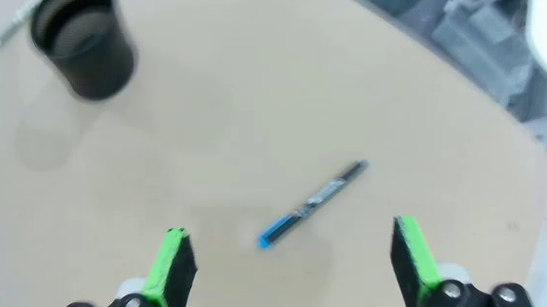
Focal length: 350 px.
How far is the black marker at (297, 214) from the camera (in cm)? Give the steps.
Real span ~ 13.9 cm
Opposite edges: (258, 245), (367, 161)
Span in the image = sqrt((367 - 258)**2 + (245 - 161)**2) = 138 px
Depth = focal length * real span / span in the image = 350 * 13.9 / 138 = 35.3 cm
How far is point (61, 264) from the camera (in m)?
0.28
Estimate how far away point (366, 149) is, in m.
0.37
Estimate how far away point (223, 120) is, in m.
0.34
